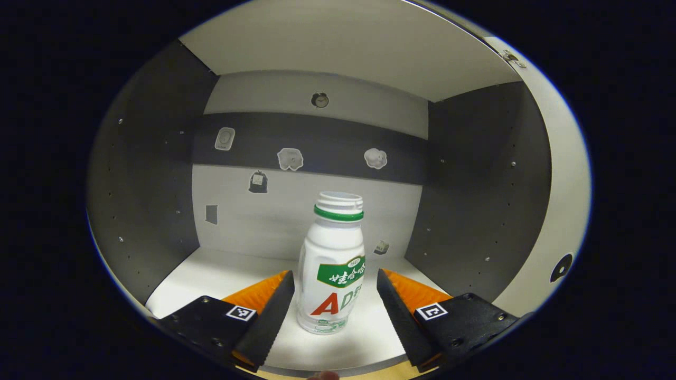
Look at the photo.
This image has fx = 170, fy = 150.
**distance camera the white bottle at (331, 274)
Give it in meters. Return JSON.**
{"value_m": 0.107}

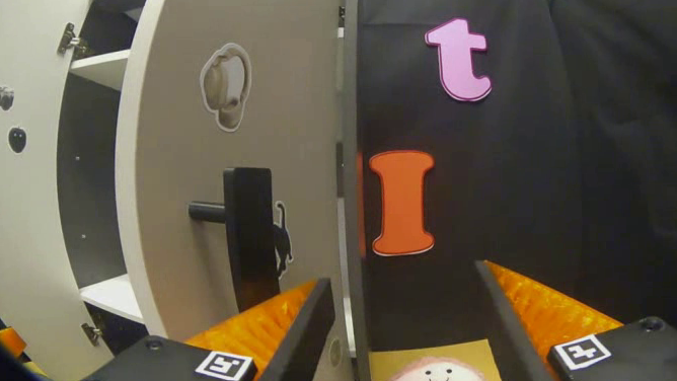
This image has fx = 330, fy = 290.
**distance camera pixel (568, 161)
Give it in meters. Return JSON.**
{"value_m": 0.747}

